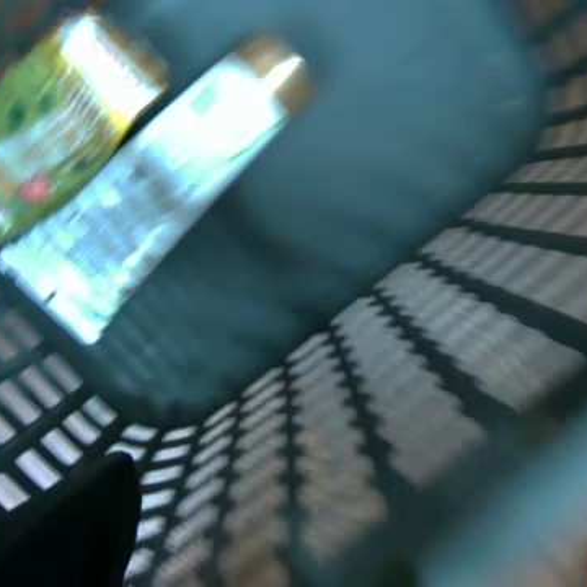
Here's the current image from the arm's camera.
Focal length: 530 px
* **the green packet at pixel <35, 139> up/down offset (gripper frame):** up by 2 cm
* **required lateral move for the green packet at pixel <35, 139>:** left
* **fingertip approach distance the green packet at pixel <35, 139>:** 23 cm
